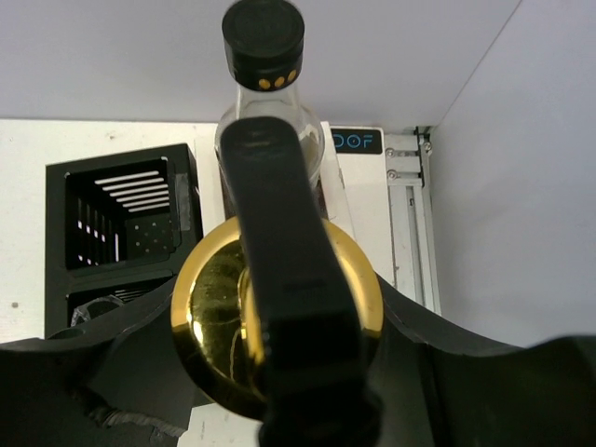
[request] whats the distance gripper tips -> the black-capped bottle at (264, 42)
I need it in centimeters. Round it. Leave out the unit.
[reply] 9
